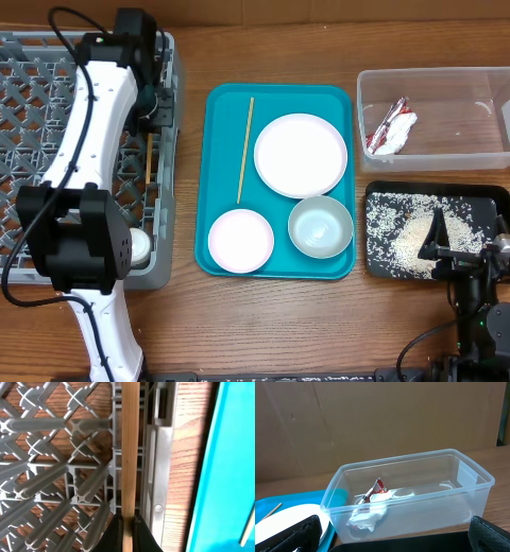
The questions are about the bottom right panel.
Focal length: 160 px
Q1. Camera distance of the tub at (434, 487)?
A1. 43.9 centimeters

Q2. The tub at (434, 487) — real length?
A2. 29.8 centimeters

